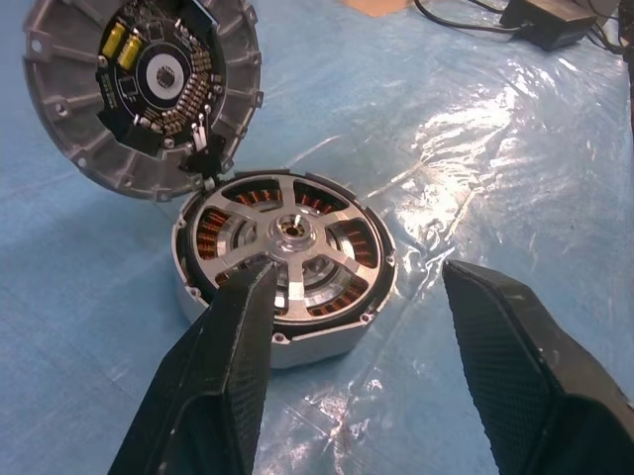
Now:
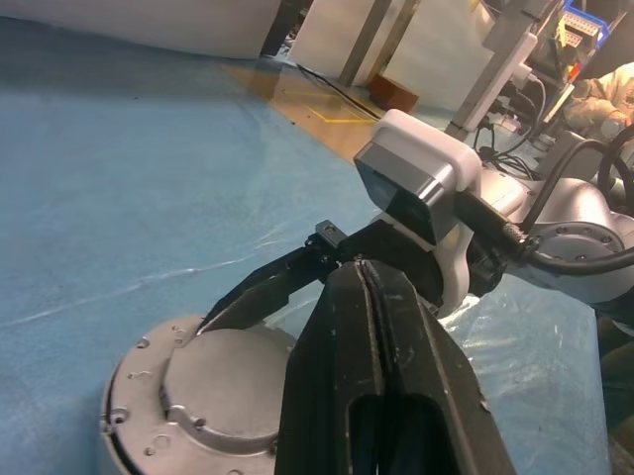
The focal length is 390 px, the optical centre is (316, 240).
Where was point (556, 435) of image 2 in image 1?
[588, 231]
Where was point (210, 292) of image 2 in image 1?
hidden
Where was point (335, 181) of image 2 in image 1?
[338, 28]
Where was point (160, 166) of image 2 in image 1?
hidden
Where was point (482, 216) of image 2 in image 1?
out of view
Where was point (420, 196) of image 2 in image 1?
moved
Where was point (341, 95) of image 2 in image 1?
out of view
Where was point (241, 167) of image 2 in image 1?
hidden
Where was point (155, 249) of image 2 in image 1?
hidden
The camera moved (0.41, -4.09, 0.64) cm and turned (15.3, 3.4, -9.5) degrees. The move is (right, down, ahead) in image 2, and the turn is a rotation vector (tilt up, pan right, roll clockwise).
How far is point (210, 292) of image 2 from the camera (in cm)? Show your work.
Same point in image 1: hidden, so can't triangulate
Depth: about 24.9 cm
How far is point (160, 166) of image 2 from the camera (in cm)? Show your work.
Same point in image 1: hidden, so can't triangulate
Depth: about 34.5 cm
